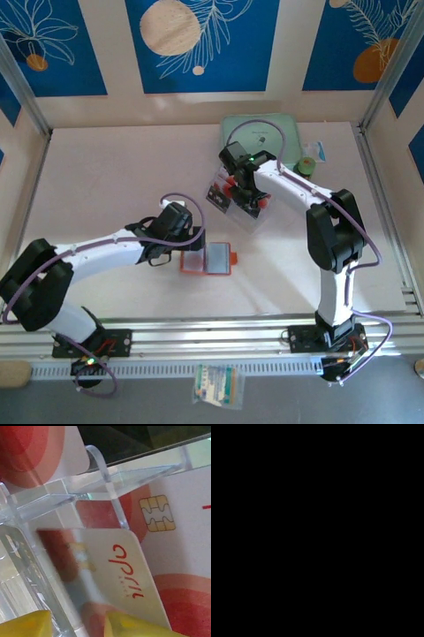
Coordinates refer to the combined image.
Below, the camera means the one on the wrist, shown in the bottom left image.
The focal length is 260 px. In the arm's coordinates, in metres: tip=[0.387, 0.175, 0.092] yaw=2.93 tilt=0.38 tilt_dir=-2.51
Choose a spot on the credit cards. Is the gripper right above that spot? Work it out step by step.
Credit cards: pixel (207, 570)
Where the gripper would land: (75, 614)
Error right in the picture: about 0.032 m
Error up in the picture: about 0.025 m
Picture right, in the arm's axes = (cos(yaw), sin(yaw)) = (cos(2.93), sin(2.93)) = (-0.978, 0.210)
Picture up, in the arm's axes = (-sin(yaw), cos(yaw)) = (-0.210, -0.978)
Move = error right * picture right + error up * picture up = 0.032 * (-0.978, 0.210) + 0.025 * (-0.210, -0.978) = (-0.037, -0.018) m
Target = tip + move = (0.387, 0.175) + (-0.037, -0.018) = (0.350, 0.157) m
Length of the move = sqrt((-0.037)^2 + (-0.018)^2) = 0.041 m
Lined up (within 0.02 m)? 0.041 >= 0.02, so no
